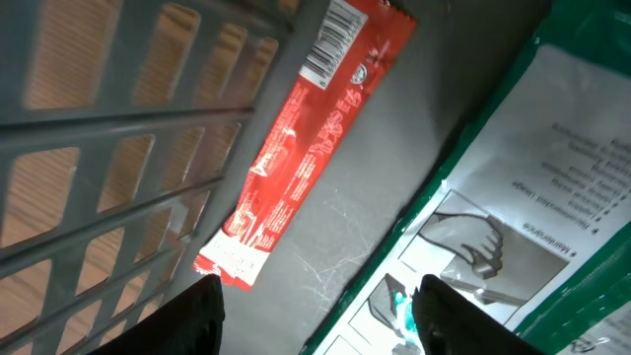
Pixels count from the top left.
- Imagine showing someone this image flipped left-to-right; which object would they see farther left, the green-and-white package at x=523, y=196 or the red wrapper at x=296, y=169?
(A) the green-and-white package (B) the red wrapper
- (A)
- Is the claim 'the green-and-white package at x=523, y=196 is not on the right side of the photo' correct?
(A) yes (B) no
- (B)
